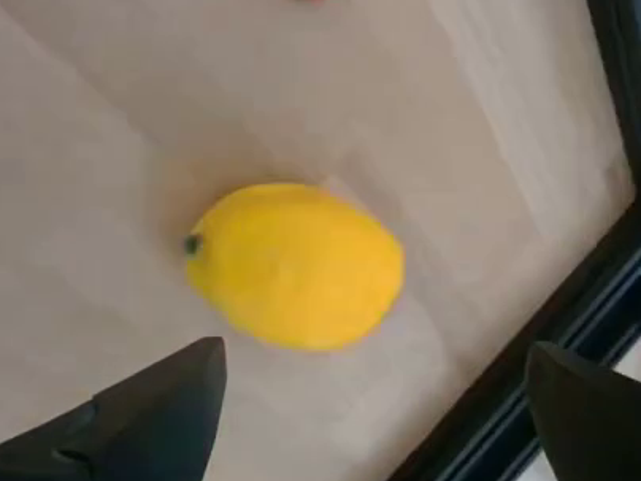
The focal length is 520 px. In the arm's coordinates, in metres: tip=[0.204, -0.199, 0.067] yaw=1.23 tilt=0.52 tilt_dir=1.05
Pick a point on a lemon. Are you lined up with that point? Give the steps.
Lemon: at (295, 264)
Spot straight below the gripper: (299, 279)
Offset right in the image ≈ 0.000 m
Offset up in the image ≈ 0.004 m
Image right, in the arm's axes = (cos(yaw), sin(yaw)) = (cos(1.23), sin(1.23)) = (0.334, 0.942)
Image up, in the arm's axes = (-sin(yaw), cos(yaw)) = (-0.942, 0.334)
Move = offset right × image right + offset up × image up = 0.000 × (0.334, 0.942) + 0.004 × (-0.942, 0.334) = (-0.004, 0.001) m
Goal = tip + move = (0.204, -0.199) + (-0.004, 0.001) = (0.200, -0.198) m
Distance to move = √((-0.004)² + 0.001²) = 0.004 m
Lined up (within 0.02 m)? 0.004 < 0.02, so yes
